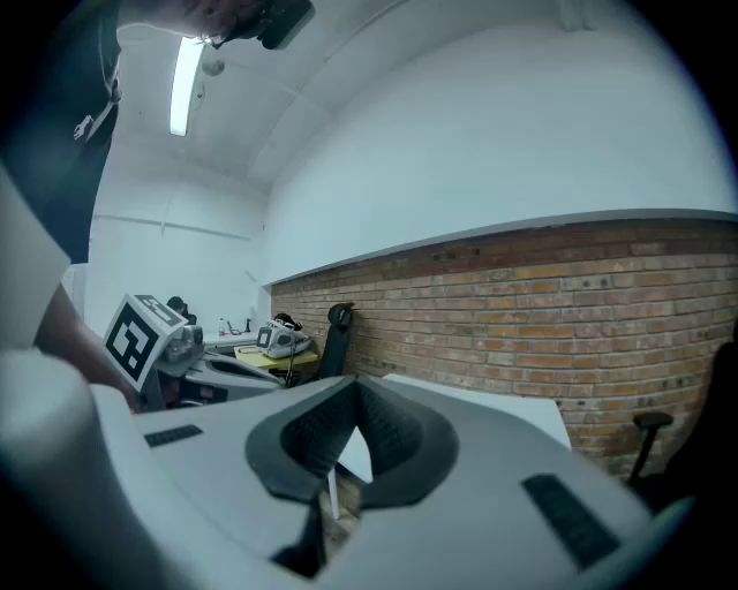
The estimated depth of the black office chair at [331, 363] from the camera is 90.5 cm.
